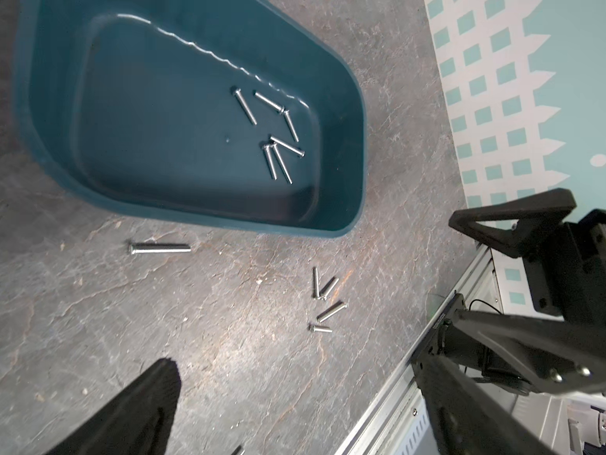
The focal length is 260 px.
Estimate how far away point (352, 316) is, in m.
0.330
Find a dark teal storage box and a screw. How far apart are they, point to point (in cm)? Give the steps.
Dark teal storage box: at (136, 129), depth ~ 19.4 cm
Screw: at (237, 91), depth ~ 24.1 cm
Offset across the image ~ 8.1 cm
Depth offset = 24.1 - 19.4 = 4.7 cm
Straight-line distance = sqrt(offset across the image**2 + depth offset**2) = sqrt(8.1**2 + 4.7**2) = 9.4 cm
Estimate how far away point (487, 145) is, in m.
0.576
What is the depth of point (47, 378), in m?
0.160
